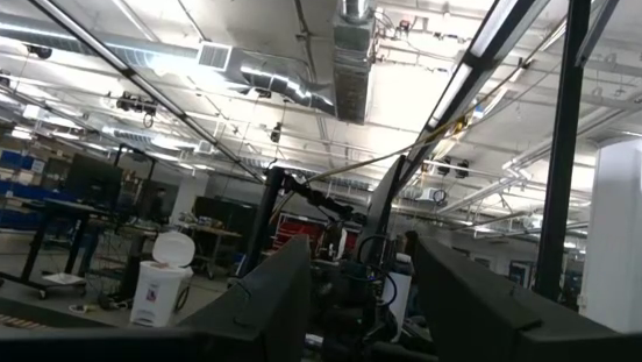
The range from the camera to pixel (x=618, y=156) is 3.25 meters.
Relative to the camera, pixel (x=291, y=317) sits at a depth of 0.07 meters.
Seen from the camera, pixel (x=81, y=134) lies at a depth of 5.24 meters.
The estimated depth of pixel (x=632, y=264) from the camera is 2.84 meters.
